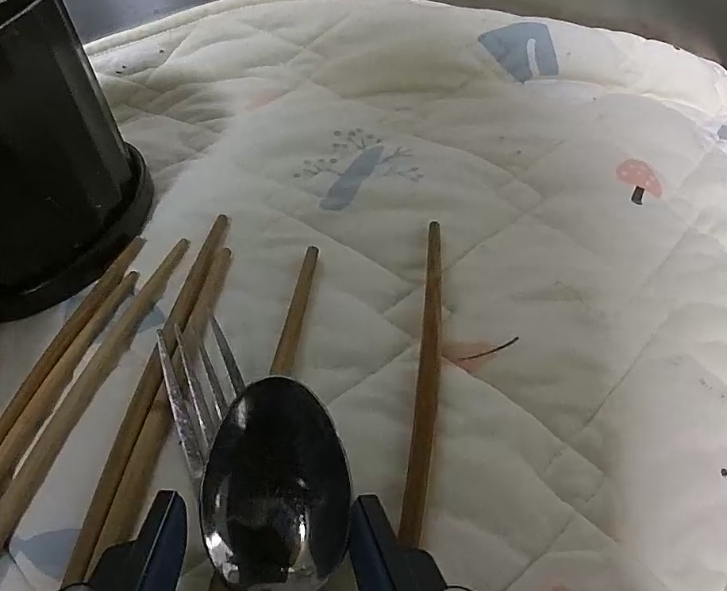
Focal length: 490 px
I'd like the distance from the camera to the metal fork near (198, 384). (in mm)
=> 146 mm
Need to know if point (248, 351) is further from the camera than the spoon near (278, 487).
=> yes
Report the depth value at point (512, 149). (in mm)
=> 218 mm
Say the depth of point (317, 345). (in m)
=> 0.156 m
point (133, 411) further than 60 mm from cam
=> yes
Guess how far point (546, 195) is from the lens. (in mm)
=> 201 mm
